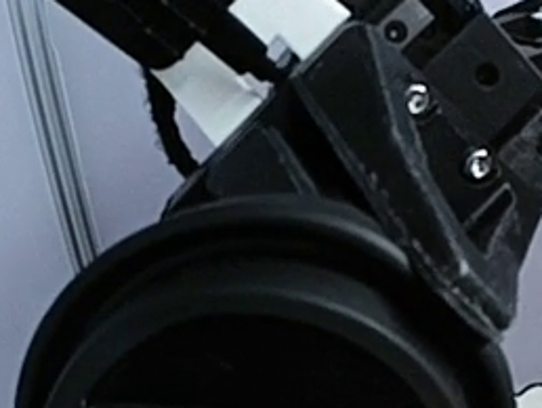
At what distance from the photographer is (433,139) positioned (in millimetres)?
158

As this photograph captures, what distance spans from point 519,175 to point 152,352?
0.11 metres

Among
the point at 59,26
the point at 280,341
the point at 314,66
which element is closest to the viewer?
the point at 280,341

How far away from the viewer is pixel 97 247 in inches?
35.87

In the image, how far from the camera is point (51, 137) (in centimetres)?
85.6

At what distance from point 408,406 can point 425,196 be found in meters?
0.03

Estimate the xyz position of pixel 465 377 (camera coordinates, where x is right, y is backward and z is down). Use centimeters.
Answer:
(3.0, -10.5, 2.7)

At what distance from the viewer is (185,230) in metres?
0.11

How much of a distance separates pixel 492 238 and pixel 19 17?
790mm

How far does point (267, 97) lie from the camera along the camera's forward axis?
170 mm

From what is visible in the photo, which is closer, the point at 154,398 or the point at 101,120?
the point at 154,398

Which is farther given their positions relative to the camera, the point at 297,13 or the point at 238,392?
the point at 297,13

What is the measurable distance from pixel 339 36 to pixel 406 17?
0.03 meters

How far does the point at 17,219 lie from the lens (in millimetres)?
812

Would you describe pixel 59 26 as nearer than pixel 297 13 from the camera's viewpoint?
No

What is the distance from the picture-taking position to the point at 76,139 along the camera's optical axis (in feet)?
2.85

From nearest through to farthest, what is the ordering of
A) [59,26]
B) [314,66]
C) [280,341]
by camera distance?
[280,341]
[314,66]
[59,26]

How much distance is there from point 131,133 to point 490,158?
2.345ft

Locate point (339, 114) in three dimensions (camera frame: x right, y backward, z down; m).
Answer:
(0.013, -0.137, -0.017)

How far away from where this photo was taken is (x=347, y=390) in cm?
9.9

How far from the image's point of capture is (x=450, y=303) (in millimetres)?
100

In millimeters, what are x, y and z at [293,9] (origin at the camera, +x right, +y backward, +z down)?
(6, -179, -50)
